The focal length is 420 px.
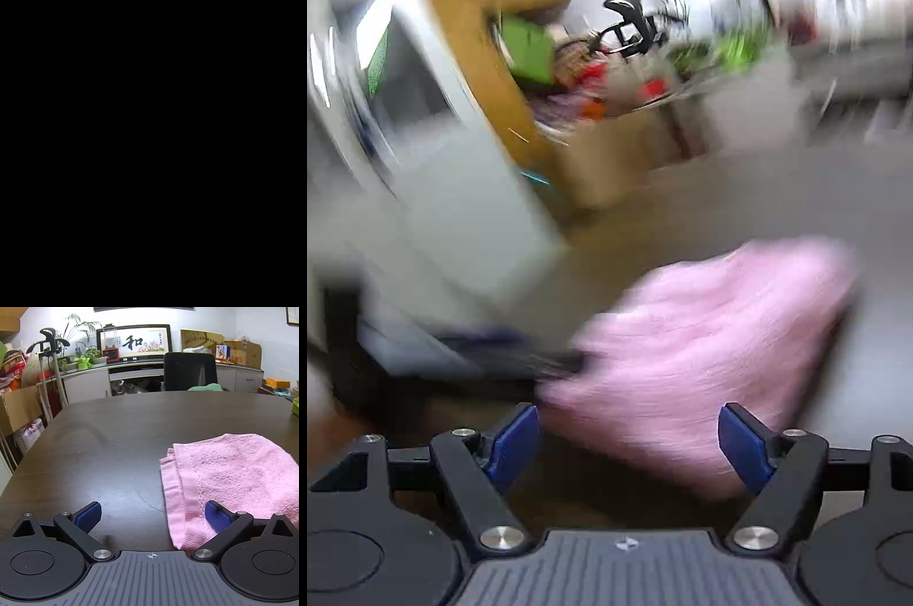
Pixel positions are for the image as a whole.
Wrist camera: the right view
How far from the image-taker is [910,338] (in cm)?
21.1

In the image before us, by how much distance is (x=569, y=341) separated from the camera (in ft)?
1.16

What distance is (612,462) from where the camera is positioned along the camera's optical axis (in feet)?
0.73

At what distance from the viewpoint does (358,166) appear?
99.0cm

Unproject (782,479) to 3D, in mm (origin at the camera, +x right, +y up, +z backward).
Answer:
(32, -33, -71)

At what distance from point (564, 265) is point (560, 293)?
0.255 ft

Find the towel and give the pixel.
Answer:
(697, 339)

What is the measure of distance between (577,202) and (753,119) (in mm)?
769

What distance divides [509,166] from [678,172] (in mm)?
841

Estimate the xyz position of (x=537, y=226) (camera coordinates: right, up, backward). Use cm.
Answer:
(-25.7, 27.1, -150.0)

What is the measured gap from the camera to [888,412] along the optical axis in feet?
0.58

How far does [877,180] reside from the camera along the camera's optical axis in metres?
0.42

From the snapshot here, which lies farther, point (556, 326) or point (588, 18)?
point (588, 18)

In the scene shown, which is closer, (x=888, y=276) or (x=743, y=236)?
(x=888, y=276)

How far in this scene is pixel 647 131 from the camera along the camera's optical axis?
175.9cm

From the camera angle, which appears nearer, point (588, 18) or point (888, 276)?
point (888, 276)

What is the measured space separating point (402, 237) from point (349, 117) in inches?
15.21

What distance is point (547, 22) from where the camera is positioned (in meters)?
2.21
